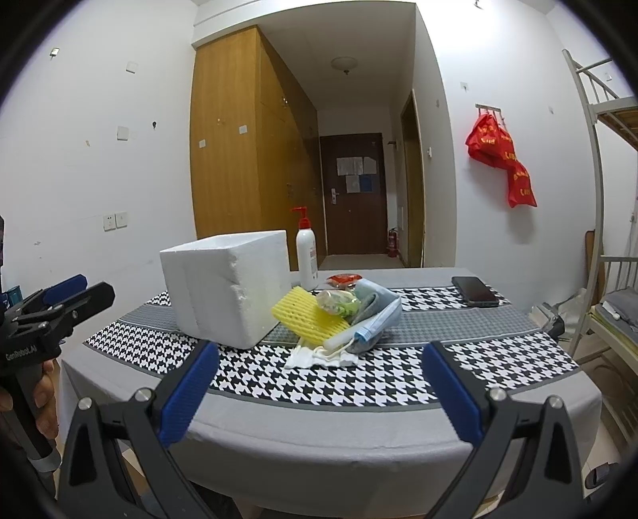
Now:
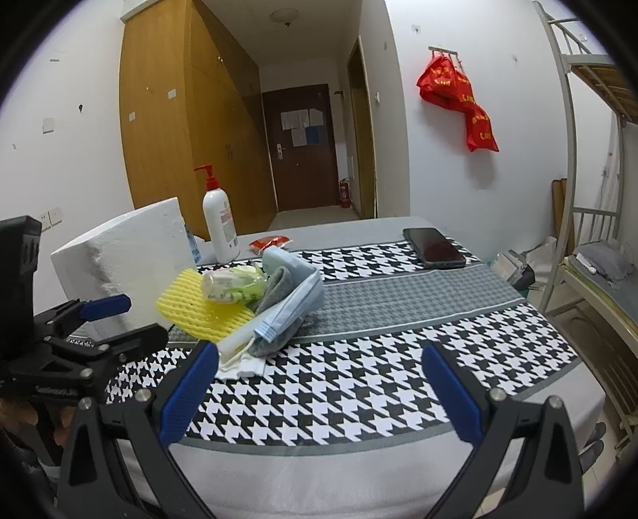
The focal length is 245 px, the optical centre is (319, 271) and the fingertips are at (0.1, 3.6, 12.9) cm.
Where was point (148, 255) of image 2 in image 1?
[264, 271]
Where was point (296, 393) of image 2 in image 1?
[383, 376]
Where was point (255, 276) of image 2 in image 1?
[352, 298]
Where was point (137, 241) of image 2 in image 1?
[260, 258]
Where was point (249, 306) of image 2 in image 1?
[346, 319]
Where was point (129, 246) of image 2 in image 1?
[254, 260]
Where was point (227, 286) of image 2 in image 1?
[337, 301]
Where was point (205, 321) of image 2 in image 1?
[314, 325]
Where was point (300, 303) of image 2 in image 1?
[388, 318]
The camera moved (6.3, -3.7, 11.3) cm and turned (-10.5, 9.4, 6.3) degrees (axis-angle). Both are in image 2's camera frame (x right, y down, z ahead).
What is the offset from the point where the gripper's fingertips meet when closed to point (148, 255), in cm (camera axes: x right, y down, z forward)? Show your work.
Match in image 1: (264, 271)
Lens distortion: too large to triangulate
Depth by eye: about 25.8 cm
Right of the camera: about -22.0 cm
Down from the camera: about -2.1 cm
Offset = (right, down, depth) - fingertips = (-22.0, -2.1, 25.8) - (0.1, 3.6, 12.9) = (-22.1, -5.7, 12.9) cm
Between the fingers? no
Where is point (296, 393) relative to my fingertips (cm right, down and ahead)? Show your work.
Match in image 1: (383, 376)
Lens distortion: small
Without the rotation = (383, 376) rotated by (10.5, -9.4, -6.3) degrees = (347, 319)
Disparity in y = 319 - 393 = -74 px
Pixels from centre = 319 - 271 = 48 px
Depth = (focal length * move down - pixels from centre * move ahead) / disparity = (245 * (-3.7) - 48 * 11.3) / (-74) = (-906.5 - 542.4) / (-74) = -1448.9 / (-74) = 19.6 cm
Right of the camera: about -2.0 cm
Down from the camera: about 10.7 cm
Offset = (right, down, depth) - fingertips = (-2.0, 10.7, 19.6) - (0.1, 3.6, 12.9) = (-2.1, 7.1, 6.7) cm
Between the fingers? no
